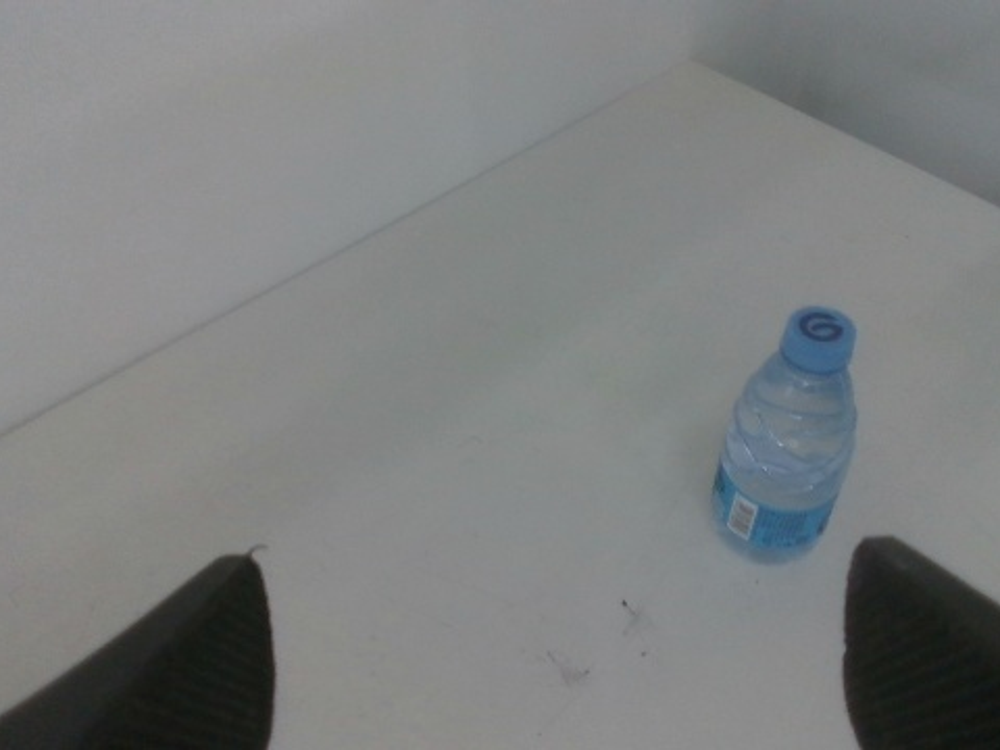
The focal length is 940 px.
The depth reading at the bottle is 18 inches.
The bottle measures 2 inches across.
